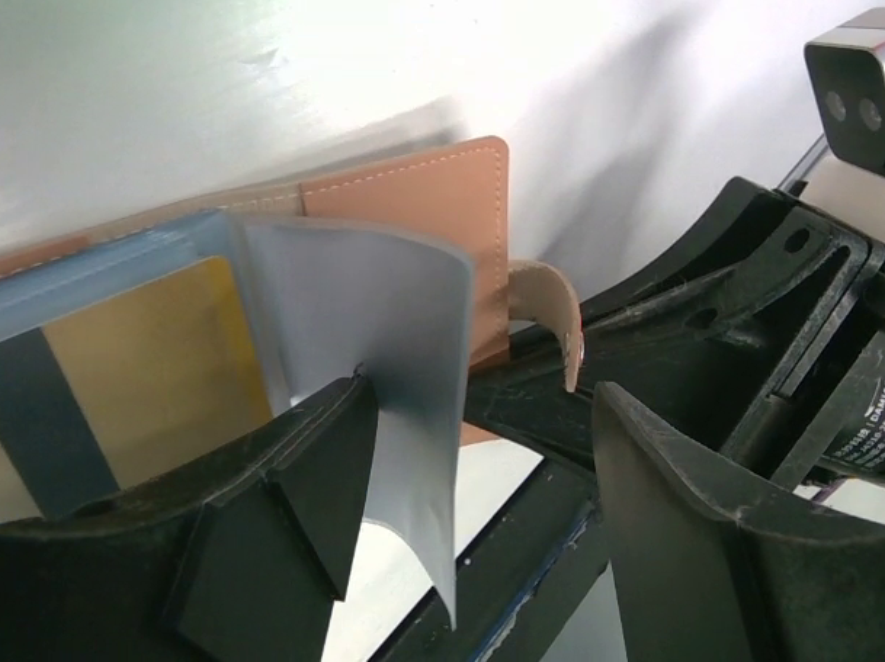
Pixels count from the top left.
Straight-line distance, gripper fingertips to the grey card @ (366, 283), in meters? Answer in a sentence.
Right now, the grey card @ (366, 283) is 0.036 meters from the gripper tips.
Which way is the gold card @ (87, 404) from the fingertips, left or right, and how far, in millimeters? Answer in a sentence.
Taken left-right from the claw, the gold card @ (87, 404) is located 73 millimeters left.
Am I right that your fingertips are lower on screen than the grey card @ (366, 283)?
Yes.
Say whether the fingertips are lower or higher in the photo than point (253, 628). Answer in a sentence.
The fingertips are higher in the photo.
